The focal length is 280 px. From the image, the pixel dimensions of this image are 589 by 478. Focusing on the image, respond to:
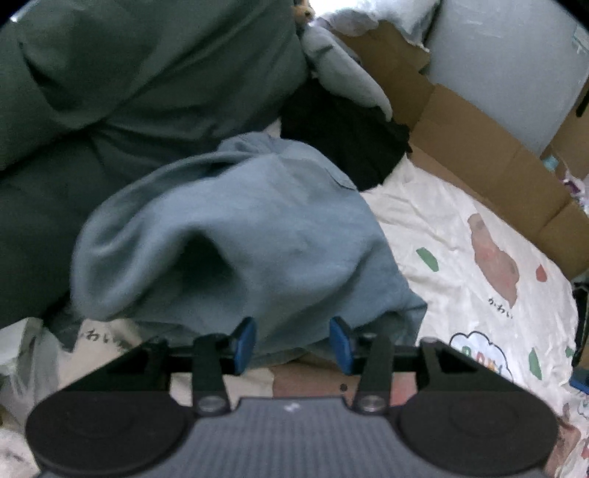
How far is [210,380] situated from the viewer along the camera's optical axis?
0.225 feet

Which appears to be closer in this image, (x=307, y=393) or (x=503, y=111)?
(x=307, y=393)

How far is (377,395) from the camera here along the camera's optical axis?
61 millimetres

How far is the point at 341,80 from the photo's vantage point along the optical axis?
0.47 metres

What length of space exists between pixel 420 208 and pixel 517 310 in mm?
321

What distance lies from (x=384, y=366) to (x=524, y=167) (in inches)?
31.51

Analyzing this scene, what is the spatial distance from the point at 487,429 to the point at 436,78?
82.8cm

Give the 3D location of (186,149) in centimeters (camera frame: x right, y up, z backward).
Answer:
(-16.7, 16.4, -37.0)

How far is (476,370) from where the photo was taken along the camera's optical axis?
0.07 meters

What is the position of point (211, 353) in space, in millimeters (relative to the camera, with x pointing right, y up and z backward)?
(-29, -32, -86)

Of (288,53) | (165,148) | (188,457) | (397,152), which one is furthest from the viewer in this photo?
(397,152)

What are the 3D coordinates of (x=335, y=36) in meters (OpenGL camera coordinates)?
(0.100, 0.571, -0.529)

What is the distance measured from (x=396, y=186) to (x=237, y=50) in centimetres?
40.3

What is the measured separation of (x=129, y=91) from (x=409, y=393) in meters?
0.54

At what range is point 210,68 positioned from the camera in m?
0.32

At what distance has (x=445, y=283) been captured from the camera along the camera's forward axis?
0.44m

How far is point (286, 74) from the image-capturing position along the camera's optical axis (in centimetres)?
43.4

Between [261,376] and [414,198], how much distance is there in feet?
1.51

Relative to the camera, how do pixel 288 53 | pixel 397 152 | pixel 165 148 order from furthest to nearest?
pixel 397 152, pixel 288 53, pixel 165 148

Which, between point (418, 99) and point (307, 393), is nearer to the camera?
point (307, 393)

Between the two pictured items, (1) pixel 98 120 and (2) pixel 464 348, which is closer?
(1) pixel 98 120

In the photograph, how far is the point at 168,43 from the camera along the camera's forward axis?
9.73 inches

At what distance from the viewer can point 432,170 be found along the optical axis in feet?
2.18
